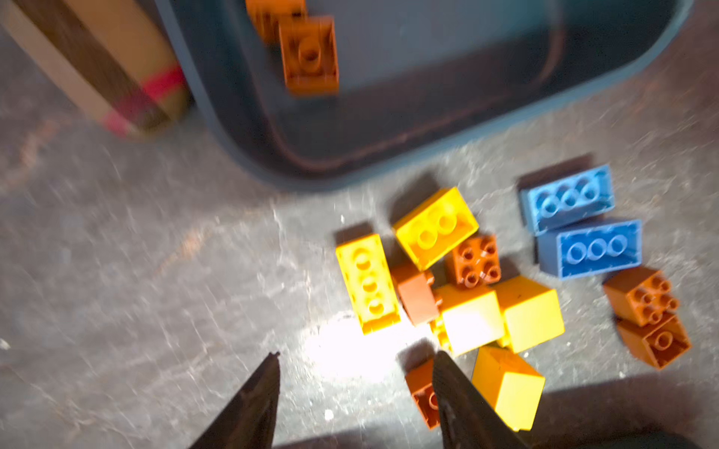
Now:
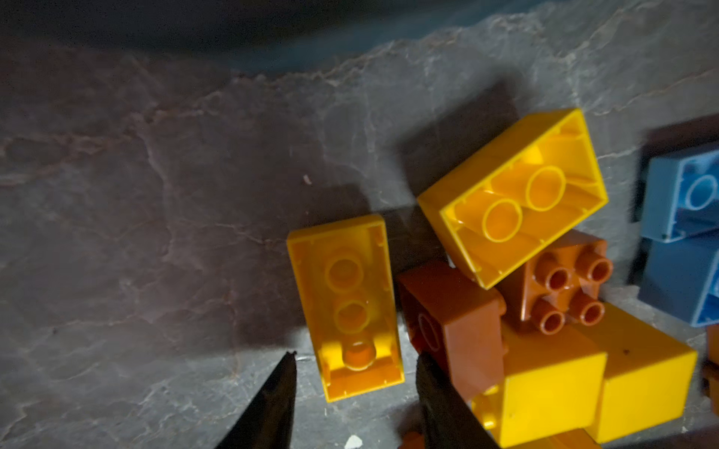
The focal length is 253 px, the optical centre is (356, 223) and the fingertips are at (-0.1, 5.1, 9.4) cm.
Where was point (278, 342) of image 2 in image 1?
[331, 305]
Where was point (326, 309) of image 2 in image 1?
[357, 283]
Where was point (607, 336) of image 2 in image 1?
[507, 288]
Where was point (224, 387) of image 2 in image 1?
[302, 334]
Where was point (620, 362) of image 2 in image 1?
[513, 300]
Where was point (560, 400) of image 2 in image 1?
[478, 322]
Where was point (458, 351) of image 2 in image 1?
[407, 298]
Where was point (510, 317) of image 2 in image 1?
[453, 283]
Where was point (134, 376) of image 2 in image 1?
[259, 329]
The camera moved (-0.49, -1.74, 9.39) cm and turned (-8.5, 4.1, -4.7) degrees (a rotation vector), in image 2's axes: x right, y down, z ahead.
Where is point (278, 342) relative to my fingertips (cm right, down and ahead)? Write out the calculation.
In image 1: (331, 305)
Lens distortion: small
Corrected for the turn = (331, 305) rotated by (8.5, -4.1, 4.7) degrees = (309, 263)
Shift in y = 263 - 342 = -79 px
Pixels from centre = 263 - 223 = 40 px
Depth = (focal length * move down - pixels from centre * move ahead) / shift = (253 * (-1.74) - 40 * 9.39) / (-79) = (-440.22 - 375.6) / (-79) = -815.82 / (-79) = 10.3 cm
Right of the camera: about -3.2 cm
Down from the camera: about 4.5 cm
From the fingertips = (right, down, depth) - fingertips = (-3.2, 4.5, 10.3) - (-0.1, 5.1, 9.4) = (-3.1, -0.6, 0.9) cm
Between the fingers? maybe
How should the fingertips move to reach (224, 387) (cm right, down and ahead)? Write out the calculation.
In image 1: (302, 334)
Lens distortion: small
Corrected for the turn = (302, 334) rotated by (8.5, -4.1, 4.7) degrees = (279, 288)
Shift in y = 288 - 387 = -99 px
Pixels from centre = 288 - 223 = 65 px
Depth = (focal length * move down - pixels from centre * move ahead) / shift = (253 * (-1.74) - 65 * 9.39) / (-99) = (-440.22 - 610.35) / (-99) = -1050.57 / (-99) = 10.6 cm
Right of the camera: about -5.6 cm
Down from the camera: about 6.4 cm
From the fingertips = (right, down, depth) - fingertips = (-5.6, 6.4, 10.6) - (-0.1, 5.1, 9.4) = (-5.5, 1.3, 1.2) cm
Between the fingers? no
